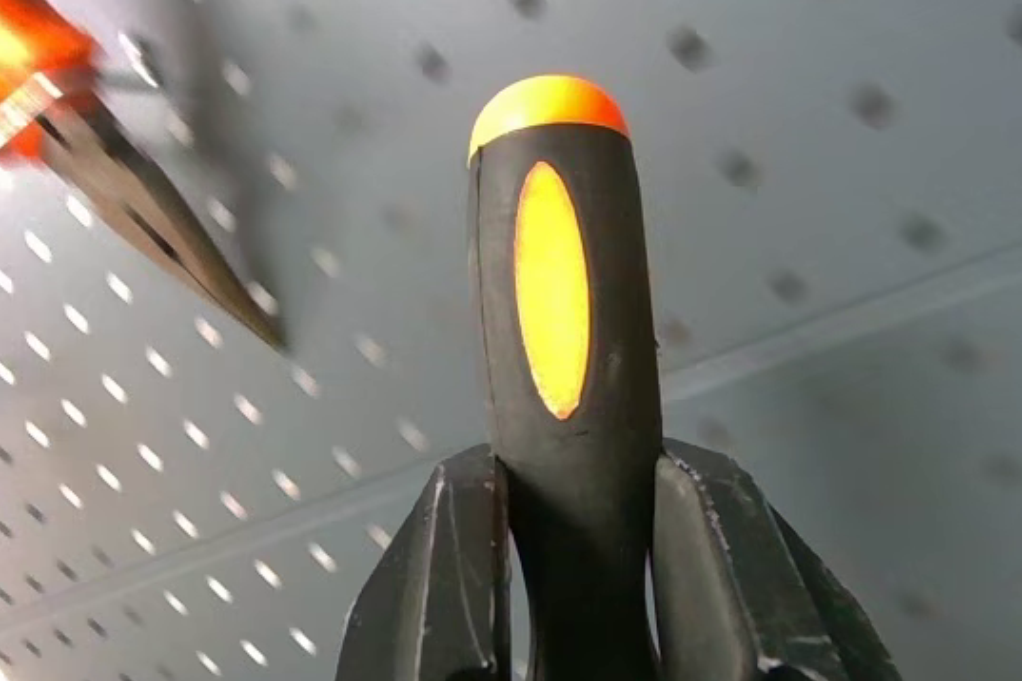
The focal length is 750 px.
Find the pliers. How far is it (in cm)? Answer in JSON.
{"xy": [25, 77], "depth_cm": 16.0}
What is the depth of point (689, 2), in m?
0.134
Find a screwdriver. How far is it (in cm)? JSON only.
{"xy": [554, 198], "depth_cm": 8.9}
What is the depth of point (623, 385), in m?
0.088
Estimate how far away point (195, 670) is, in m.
0.264
